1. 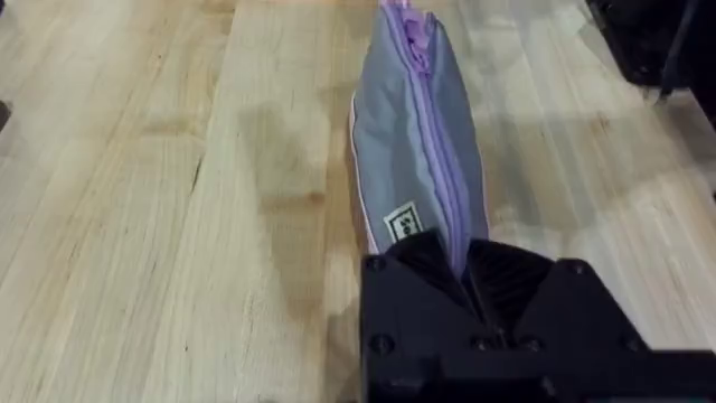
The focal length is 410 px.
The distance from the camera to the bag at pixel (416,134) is 8.0 in.
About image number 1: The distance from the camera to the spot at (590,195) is 12.5 in.
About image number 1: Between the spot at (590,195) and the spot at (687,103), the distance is 6.8 in.
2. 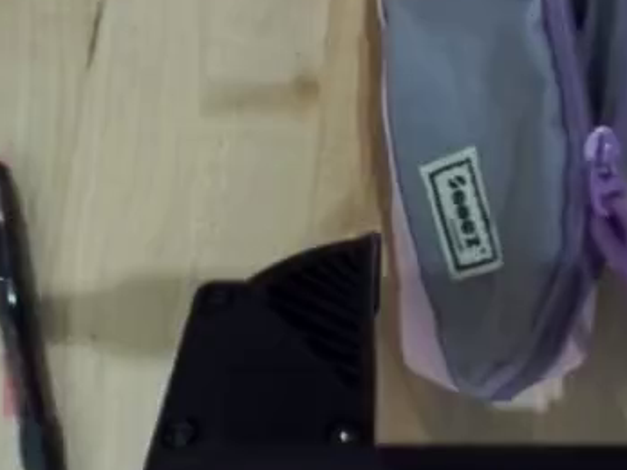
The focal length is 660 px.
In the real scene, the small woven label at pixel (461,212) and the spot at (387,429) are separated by 3.6 in, point to point.
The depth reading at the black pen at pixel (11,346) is 9.4 in.
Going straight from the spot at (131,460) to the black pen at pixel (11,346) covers 2.2 in.
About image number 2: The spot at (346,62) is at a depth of 10.8 in.
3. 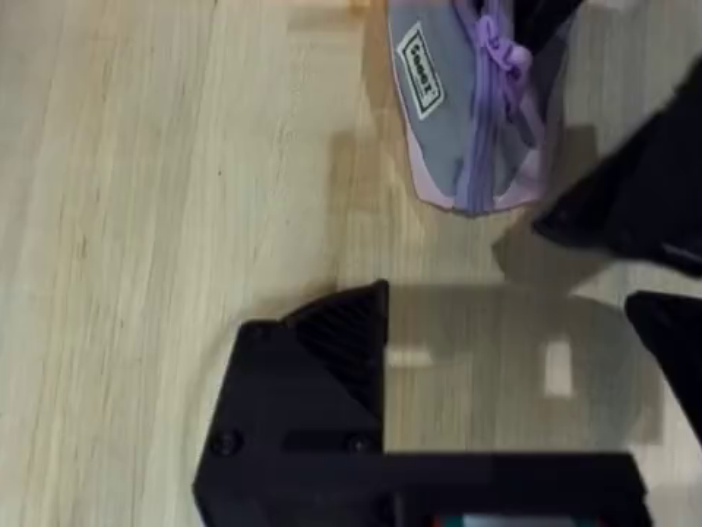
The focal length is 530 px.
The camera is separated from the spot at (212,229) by 12.1 in.
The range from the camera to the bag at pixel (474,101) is 8.9 in.
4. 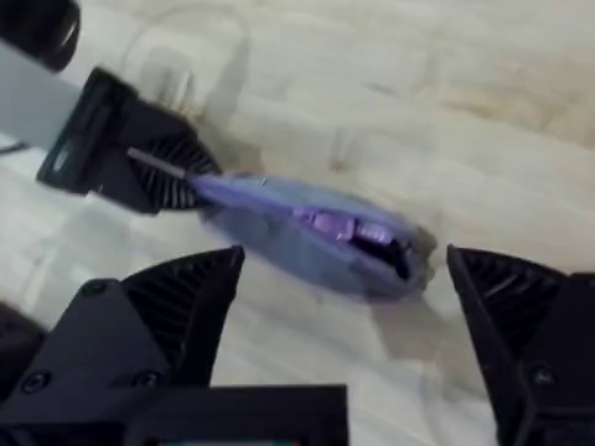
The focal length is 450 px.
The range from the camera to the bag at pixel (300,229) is 13.7 in.
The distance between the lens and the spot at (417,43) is 16.5 in.
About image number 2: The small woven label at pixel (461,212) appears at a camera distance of 8.1 in.
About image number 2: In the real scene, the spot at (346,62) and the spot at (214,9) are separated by 2.3 in, point to point.
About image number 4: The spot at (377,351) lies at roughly 15.8 in from the camera.
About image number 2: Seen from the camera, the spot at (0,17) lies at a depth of 10.7 in.
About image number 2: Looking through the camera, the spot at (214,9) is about 10.8 in away.
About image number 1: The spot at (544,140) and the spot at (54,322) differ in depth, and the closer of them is the spot at (54,322).
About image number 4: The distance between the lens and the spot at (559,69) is 14.5 in.
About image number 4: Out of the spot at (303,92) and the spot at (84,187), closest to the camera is the spot at (84,187).
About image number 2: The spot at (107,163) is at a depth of 10.3 in.
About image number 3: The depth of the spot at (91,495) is 11.5 in.
